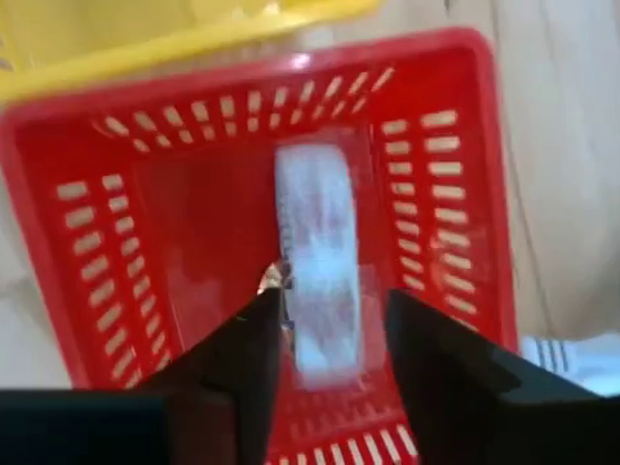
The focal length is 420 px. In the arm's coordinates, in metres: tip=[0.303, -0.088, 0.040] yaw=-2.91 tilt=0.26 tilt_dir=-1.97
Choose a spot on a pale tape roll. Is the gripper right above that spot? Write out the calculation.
Pale tape roll: at (320, 279)
Going straight down, the gripper lands at: (324, 290)
Gap right in the picture: about 0.000 m
Gap up in the picture: about 0.003 m
Picture right, in the arm's axes = (cos(yaw), sin(yaw)) = (cos(-2.91), sin(-2.91)) = (-0.973, -0.230)
Picture up, in the arm's axes = (-sin(yaw), cos(yaw)) = (0.230, -0.973)
Move = gap right * picture right + gap up * picture up = 0.000 * (-0.973, -0.230) + 0.003 * (0.230, -0.973) = (0.001, -0.003) m
New position = tip + move = (0.303, -0.088) + (0.001, -0.003) = (0.304, -0.091) m
Distance to move = sqrt(0.001^2 + (-0.003)^2) = 0.003 m
Lined up (within 0.02 m)? 0.003 < 0.02, so yes
